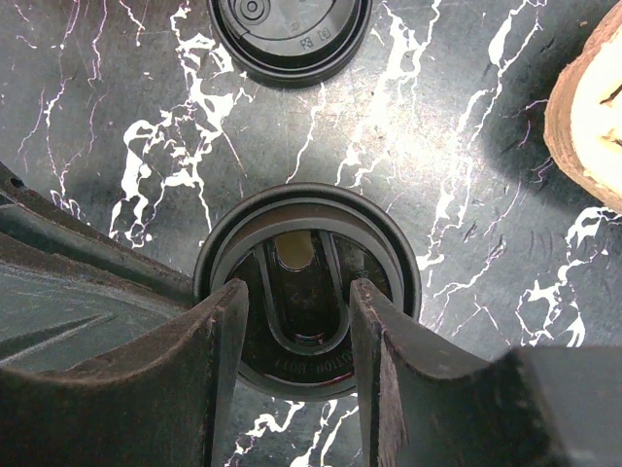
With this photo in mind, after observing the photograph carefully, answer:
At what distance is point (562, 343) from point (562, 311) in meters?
0.02

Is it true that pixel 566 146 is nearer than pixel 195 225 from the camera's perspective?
Yes

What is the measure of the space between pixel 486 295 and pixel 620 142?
0.12m

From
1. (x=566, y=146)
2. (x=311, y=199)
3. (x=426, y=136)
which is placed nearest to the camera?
(x=311, y=199)

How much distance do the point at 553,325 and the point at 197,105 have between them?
0.890 feet

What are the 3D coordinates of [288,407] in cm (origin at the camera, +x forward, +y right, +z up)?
(29.7, -1.6, -12.3)

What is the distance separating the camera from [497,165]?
0.851 feet

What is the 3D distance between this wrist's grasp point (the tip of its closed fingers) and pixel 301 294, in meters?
0.01

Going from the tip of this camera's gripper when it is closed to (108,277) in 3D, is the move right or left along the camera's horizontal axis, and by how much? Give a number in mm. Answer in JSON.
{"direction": "left", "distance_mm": 63}

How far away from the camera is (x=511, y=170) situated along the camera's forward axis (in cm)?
26.0

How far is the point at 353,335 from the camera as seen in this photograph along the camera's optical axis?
131 millimetres

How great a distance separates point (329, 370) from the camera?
0.17m

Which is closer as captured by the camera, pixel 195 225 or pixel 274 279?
pixel 274 279

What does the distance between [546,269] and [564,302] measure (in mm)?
26

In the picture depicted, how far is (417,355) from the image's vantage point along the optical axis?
0.08 m

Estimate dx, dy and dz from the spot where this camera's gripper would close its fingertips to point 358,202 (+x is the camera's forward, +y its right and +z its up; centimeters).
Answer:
(0.8, 2.3, 3.1)

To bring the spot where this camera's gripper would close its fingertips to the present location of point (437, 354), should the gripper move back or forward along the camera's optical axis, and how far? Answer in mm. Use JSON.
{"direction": "back", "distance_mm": 70}

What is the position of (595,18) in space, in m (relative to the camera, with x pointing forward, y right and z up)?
(0.242, 0.166, 0.125)

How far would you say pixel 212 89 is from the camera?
0.854ft

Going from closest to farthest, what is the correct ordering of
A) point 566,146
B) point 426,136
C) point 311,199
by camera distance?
point 311,199 → point 566,146 → point 426,136

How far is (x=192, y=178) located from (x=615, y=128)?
0.805 feet

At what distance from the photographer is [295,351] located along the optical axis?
16.4cm

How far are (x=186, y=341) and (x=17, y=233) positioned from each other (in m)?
0.09

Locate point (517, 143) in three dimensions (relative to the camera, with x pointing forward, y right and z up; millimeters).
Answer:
(257, 127, 55)

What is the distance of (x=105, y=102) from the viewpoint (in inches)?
10.42

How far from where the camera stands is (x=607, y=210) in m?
0.26
